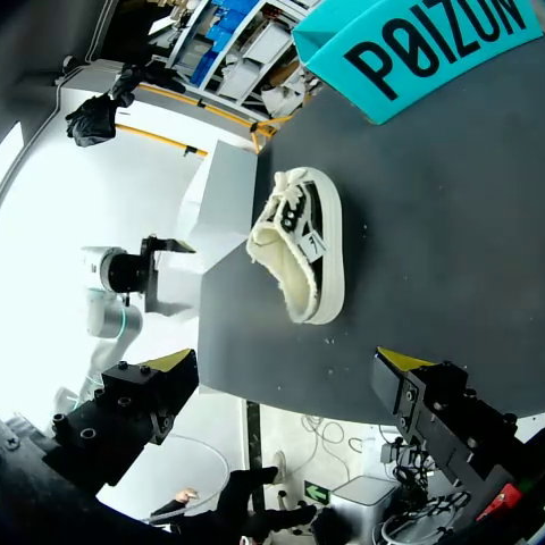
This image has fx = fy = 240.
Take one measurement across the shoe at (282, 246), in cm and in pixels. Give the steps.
True size: about 13.5 cm
Opposite edges: (246, 248), (341, 244)
Apparent size = sqrt((341 - 246)^2 + (248 - 244)^2) = 95 px
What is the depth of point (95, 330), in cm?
36.6
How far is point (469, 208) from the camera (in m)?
0.188
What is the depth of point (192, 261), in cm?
74.3
